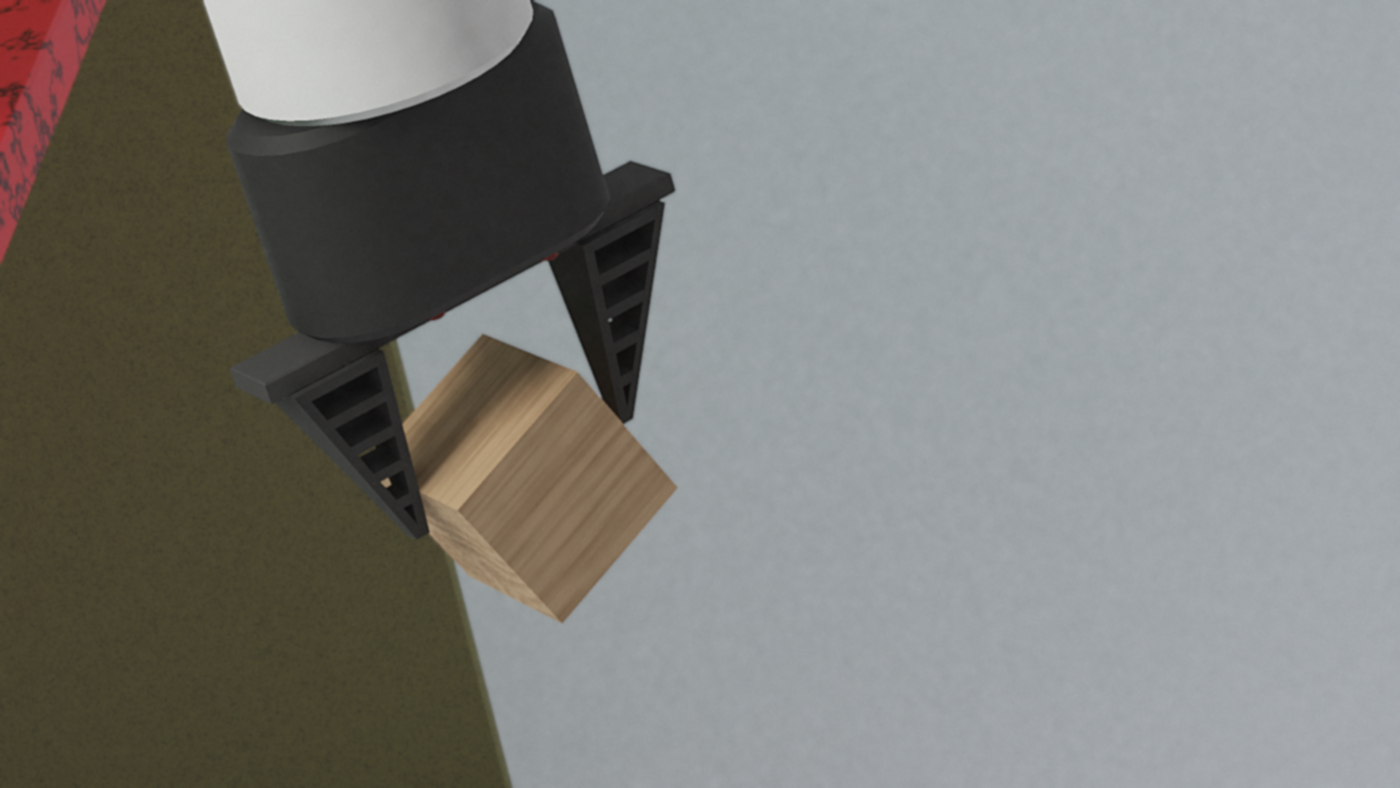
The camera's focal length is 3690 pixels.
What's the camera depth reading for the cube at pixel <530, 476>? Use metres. ~0.92m
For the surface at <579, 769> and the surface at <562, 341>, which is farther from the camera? the surface at <562, 341>
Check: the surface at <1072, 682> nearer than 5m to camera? yes
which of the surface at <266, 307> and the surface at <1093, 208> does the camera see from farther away the surface at <1093, 208>
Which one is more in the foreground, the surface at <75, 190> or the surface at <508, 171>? the surface at <508, 171>
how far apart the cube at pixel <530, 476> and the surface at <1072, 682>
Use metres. ~1.44m
